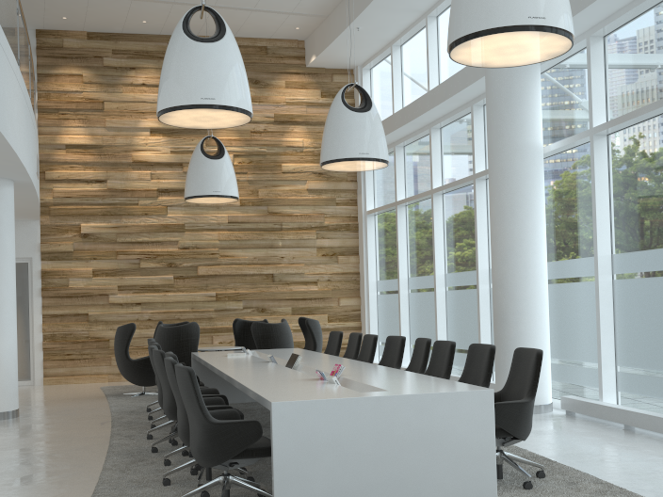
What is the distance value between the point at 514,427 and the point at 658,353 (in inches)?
126

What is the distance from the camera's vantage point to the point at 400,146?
50.5 feet

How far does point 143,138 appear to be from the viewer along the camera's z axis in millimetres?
16281

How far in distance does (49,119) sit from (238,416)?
1174 centimetres

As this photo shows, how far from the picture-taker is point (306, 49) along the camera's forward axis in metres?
17.0

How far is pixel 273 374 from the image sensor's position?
7.34 meters

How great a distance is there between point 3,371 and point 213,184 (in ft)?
14.1

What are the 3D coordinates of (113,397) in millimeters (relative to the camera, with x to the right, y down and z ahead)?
(-3351, 2296, 12792)

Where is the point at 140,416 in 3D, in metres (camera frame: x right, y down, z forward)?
(-2.39, 2.10, 10.39)

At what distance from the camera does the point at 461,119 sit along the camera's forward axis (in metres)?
13.1

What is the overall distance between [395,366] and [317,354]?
145 cm

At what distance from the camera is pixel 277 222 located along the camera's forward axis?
1668 centimetres

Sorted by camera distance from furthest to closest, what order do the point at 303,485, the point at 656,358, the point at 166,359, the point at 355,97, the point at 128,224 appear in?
the point at 355,97
the point at 128,224
the point at 656,358
the point at 166,359
the point at 303,485

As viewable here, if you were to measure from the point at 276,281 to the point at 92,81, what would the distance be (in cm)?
519

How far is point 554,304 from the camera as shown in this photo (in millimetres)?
10391

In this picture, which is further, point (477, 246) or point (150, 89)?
point (150, 89)

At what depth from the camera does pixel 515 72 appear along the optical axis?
388 inches

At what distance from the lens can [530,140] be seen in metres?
9.83

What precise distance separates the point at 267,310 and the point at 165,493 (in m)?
10.6

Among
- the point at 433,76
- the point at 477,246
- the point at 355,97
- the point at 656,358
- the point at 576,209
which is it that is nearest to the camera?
the point at 656,358

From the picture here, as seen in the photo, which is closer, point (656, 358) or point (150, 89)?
point (656, 358)

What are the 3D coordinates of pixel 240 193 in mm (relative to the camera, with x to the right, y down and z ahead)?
(-1795, -1084, 16602)
